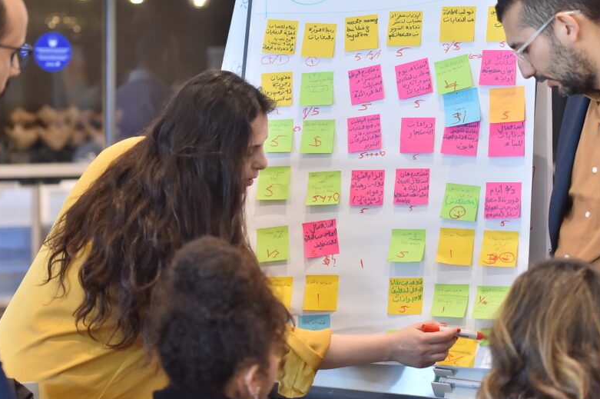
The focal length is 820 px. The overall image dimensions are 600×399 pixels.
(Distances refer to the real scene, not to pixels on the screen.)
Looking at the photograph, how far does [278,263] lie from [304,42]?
68cm

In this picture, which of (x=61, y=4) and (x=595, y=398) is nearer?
(x=595, y=398)

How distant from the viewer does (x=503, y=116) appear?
2308mm

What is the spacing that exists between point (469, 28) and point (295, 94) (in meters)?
0.55

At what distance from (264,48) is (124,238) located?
104 cm

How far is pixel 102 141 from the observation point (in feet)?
16.1

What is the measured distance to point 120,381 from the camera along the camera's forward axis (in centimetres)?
182

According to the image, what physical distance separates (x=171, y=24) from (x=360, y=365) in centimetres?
328

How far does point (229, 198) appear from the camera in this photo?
1.77 metres

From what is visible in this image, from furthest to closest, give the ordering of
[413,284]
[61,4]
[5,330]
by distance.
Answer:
[61,4] → [413,284] → [5,330]

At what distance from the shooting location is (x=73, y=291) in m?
1.77

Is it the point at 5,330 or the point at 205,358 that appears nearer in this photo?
the point at 205,358

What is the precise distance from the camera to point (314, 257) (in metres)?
2.42

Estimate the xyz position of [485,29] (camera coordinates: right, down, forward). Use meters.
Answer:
(0.54, -0.49, 2.36)

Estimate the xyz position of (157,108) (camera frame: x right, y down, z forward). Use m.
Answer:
(-0.86, -0.55, 4.95)

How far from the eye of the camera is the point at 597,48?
2.03 metres

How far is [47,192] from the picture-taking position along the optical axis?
4.80m

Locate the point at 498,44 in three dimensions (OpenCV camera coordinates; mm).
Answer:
(569, -444, 2343)

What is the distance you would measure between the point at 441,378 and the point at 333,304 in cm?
38

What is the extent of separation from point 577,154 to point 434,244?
46cm

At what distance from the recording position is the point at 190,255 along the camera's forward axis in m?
1.36

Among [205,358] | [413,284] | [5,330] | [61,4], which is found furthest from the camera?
[61,4]

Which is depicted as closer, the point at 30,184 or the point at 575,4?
the point at 575,4
